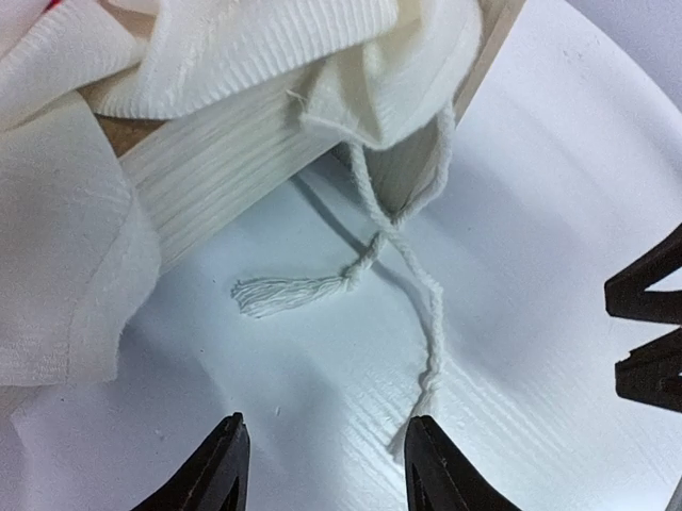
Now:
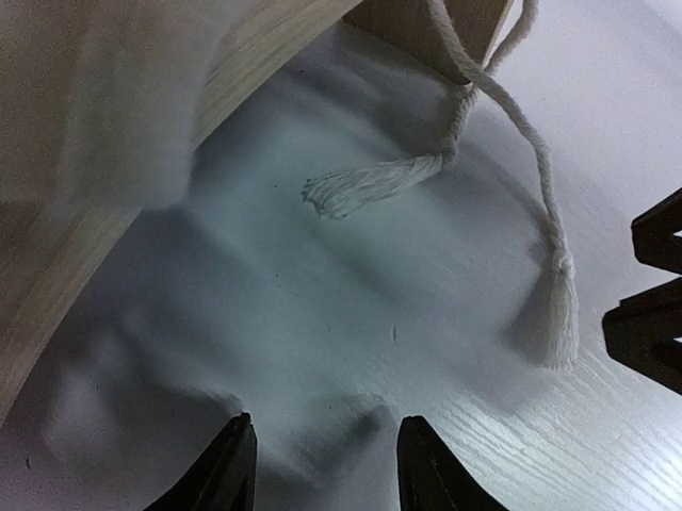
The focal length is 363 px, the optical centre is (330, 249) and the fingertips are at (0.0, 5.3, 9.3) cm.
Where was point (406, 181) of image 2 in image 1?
[310, 301]
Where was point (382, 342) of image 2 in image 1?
[268, 415]
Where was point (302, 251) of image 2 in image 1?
[222, 337]
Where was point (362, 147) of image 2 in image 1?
[289, 259]
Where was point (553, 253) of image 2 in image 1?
[426, 375]
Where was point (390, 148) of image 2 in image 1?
[312, 264]
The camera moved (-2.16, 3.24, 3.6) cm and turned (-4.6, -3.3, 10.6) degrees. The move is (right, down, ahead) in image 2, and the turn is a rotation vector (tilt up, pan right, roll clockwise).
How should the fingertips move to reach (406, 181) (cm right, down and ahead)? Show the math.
Same point in image 1: (310, 301)
Lens distortion: small
Without the rotation = (310, 301) rotated by (4.6, 3.3, -10.6) degrees = (338, 272)
Shift in y = 272 - 181 = 91 px
Pixels from centre = 272 - 249 = 23 px
Depth = (focal length * move down - pixels from centre * move ahead) / shift = (363 * 3.24 - 23 * 3.6) / 91 = (1176.12 - 82.8) / 91 = 1093.32 / 91 = 12.0 cm
Right of the camera = (x - centre x) * depth / focal length = (406 - 330) * 12.0 / 363 = 2.5 cm
Down from the camera = (y - centre y) * depth / focal length = (181 - 249) * 12.0 / 363 = -2.2 cm
From the fingertips = (right, down, depth) - fingertips = (2.5, -2.2, 12.0) - (0.0, 5.3, 9.3) = (2.5, -7.5, 2.7) cm
Between the fingers? no
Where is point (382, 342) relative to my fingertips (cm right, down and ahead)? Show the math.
Same point in image 1: (268, 415)
Lens distortion: significant, but it mostly cancels in the depth
Without the rotation = (268, 415) rotated by (4.6, 3.3, -10.6) degrees = (319, 386)
Shift in x = 319 - 382 = -63 px
Pixels from centre = 319 - 330 = -11 px
Depth = (focal length * move right - pixels from centre * move ahead) / shift = (363 * (-2.16) - (-11) * 3.6) / (-63) = (-784.08 - (-39.6)) / (-63) = -744.48 / (-63) = 11.8 cm
Right of the camera = (x - centre x) * depth / focal length = (382 - 330) * 11.8 / 363 = 1.7 cm
Down from the camera = (y - centre y) * depth / focal length = (342 - 249) * 11.8 / 363 = 3.0 cm
From the fingertips = (right, down, depth) - fingertips = (1.7, 3.0, 11.8) - (0.0, 5.3, 9.3) = (1.7, -2.3, 2.5) cm
Between the fingers? no
